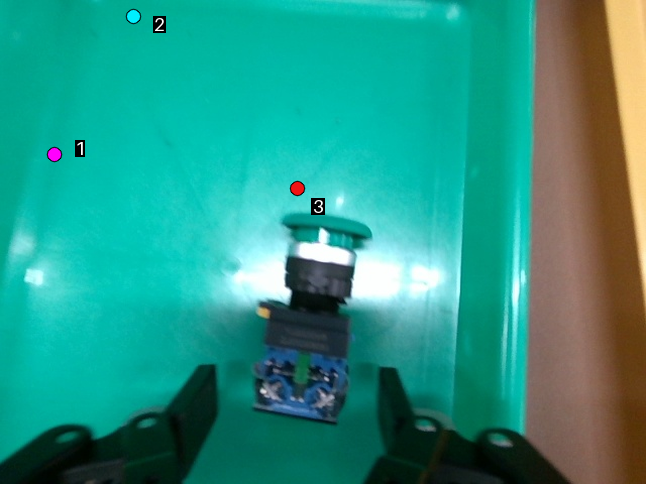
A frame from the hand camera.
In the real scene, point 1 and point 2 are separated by 8.3 centimetres, point to point.
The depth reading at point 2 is 20.3 centimetres.
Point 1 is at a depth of 19.2 centimetres.
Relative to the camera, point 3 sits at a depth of 19.0 centimetres.
